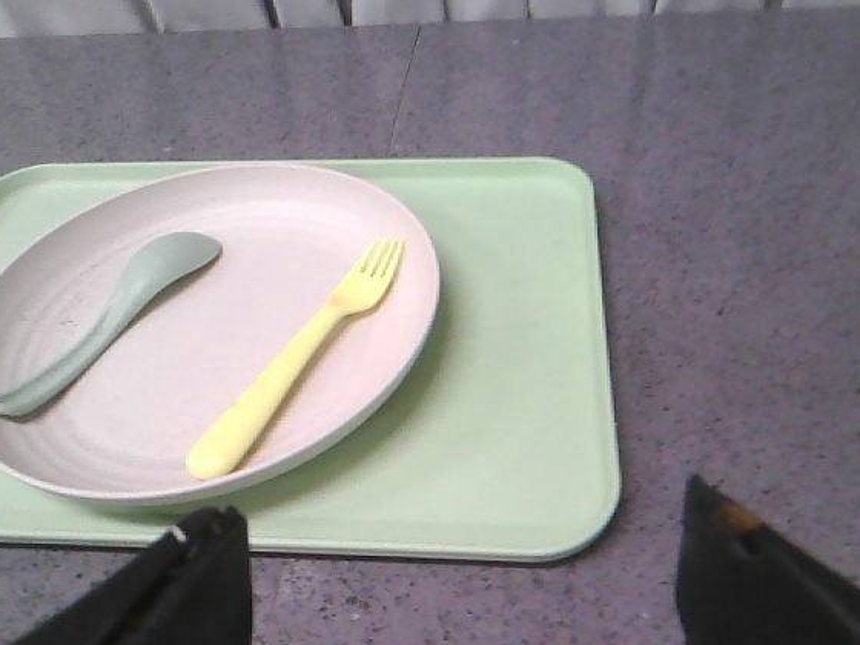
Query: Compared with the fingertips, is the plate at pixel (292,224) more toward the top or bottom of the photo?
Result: top
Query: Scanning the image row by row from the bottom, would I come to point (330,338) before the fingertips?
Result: no
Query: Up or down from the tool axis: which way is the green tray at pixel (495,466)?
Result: down
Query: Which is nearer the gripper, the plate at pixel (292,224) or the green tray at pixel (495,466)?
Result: green tray
